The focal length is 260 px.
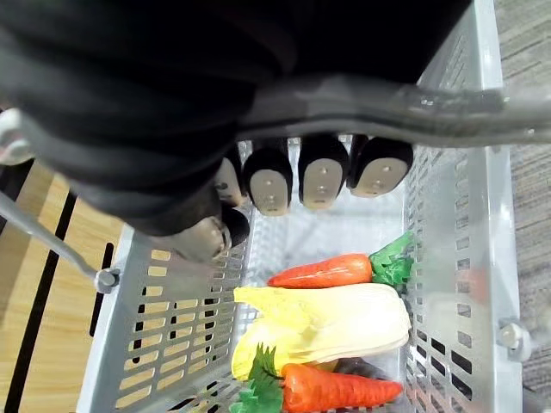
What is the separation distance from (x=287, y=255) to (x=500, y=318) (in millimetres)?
254

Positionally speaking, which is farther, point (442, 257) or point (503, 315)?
point (442, 257)

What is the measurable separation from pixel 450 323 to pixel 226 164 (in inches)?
5.75

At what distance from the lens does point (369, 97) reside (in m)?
0.067

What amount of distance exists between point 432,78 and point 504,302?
155mm

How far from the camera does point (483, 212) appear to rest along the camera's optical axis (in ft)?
0.380

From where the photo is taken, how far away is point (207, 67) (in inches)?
1.83

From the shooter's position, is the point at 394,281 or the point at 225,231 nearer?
the point at 225,231

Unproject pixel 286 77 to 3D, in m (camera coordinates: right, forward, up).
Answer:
(0.004, 0.061, 0.033)

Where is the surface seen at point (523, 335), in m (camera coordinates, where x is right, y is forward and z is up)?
(0.096, 0.097, -0.045)

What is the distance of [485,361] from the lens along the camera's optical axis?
0.105 meters

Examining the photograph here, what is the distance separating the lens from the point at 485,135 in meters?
0.075

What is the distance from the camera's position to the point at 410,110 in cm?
7.0

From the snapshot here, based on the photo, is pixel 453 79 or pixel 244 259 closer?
pixel 453 79

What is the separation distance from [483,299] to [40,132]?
15.7 cm

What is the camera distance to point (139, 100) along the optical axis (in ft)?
0.149

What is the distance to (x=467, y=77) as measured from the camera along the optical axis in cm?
14.3

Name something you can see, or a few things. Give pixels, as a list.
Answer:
- pale yellow leafy cabbage [335,318]
